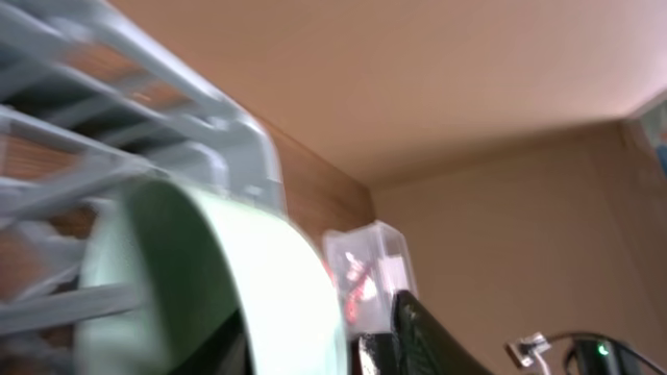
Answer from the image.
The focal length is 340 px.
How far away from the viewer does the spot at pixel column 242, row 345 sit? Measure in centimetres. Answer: 6.6
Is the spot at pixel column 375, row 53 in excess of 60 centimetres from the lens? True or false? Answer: false
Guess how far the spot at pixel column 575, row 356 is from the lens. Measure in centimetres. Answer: 51.0
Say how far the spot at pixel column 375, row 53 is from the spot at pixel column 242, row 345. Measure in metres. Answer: 0.388
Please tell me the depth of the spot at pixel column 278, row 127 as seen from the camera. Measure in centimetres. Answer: 53.5
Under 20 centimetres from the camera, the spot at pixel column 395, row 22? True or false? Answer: false
